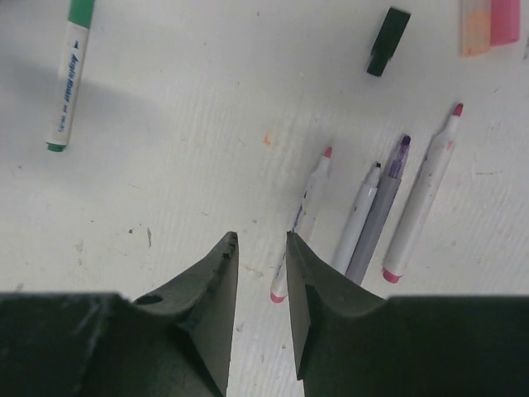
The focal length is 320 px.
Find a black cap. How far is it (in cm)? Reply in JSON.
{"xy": [395, 21], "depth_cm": 17.1}
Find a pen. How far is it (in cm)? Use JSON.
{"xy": [440, 152], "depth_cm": 18.1}
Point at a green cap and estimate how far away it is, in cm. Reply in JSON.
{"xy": [81, 12], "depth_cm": 21.6}
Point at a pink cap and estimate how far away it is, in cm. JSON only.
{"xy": [506, 18], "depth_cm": 16.1}
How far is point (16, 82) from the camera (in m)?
0.246
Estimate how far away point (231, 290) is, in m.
0.112
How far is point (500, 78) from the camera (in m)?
0.175
